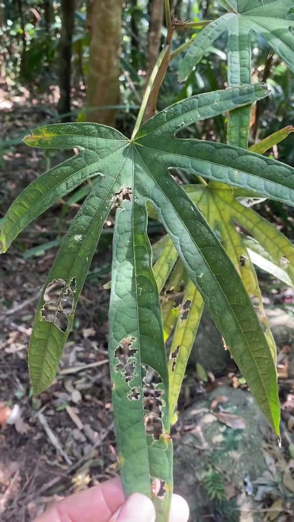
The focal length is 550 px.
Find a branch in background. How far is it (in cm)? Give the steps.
Pixel: (159, 77)
Edges: (145, 121), (173, 25)
Size in pixels = sqrt((173 - 145)^2 + (121 - 25)^2) = 100 px
Actual size: about 6.5 cm
Distance from the camera = focal length * actual size / size in pixels = 550 * 6.5 / 100 = 35.8 cm
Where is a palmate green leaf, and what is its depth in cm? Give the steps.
Pixel: (135, 357)
Edges: (130, 164), (158, 519)
Size in pixels = sqrt((158 - 130)^2 + (519 - 164)^2) = 356 px
Actual size: about 17.5 cm
Distance from the camera = focal length * actual size / size in pixels = 550 * 17.5 / 356 = 27.0 cm
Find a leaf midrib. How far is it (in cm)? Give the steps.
Pixel: (138, 319)
Edges: (133, 150), (148, 476)
Size in pixels = sqrt((148 - 133)^2 + (476 - 150)^2) = 326 px
Actual size: about 17.0 cm
Distance from the camera = focal length * actual size / size in pixels = 550 * 17.0 / 326 = 28.7 cm
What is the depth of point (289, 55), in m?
0.306
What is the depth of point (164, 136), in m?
0.299
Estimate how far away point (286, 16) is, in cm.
32.1
